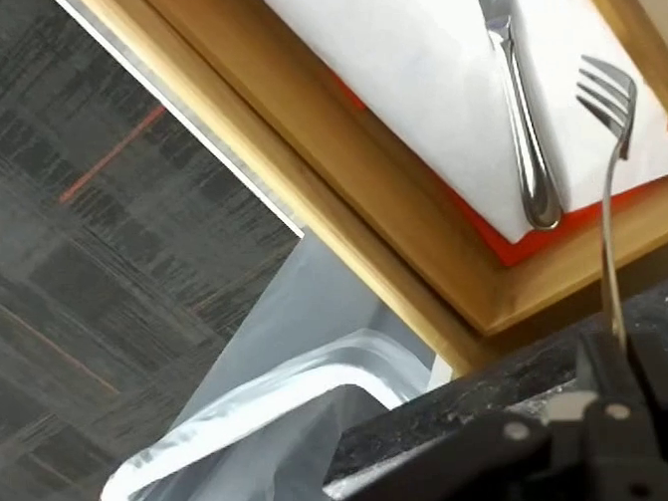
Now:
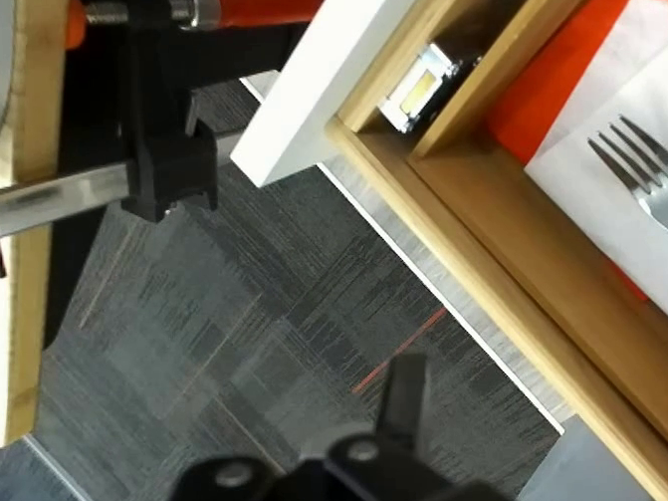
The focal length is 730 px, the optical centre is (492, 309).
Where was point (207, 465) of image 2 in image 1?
on the gripper
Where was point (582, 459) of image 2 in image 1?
[317, 264]
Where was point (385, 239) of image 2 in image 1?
[81, 24]
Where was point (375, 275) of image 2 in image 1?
[72, 65]
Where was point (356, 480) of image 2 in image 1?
on the gripper
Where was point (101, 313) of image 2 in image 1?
out of view
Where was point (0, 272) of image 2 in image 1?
out of view
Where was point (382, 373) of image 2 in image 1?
[95, 179]
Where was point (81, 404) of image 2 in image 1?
out of view
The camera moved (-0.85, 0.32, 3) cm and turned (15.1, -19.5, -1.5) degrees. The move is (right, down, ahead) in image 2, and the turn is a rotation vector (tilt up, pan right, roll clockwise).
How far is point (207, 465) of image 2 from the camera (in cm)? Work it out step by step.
In image 1: it moves with the camera, so can't triangulate
Depth ≈ 10.7 cm
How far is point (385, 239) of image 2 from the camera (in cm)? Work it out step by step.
In image 1: (81, 24)
Lens distortion: small
Without the rotation = (81, 24) rotated by (-15.1, 19.5, 1.5) degrees = (384, 244)
Disparity in y = 244 - 239 = 5 px, too small to triangulate
Depth ≈ 144.4 cm
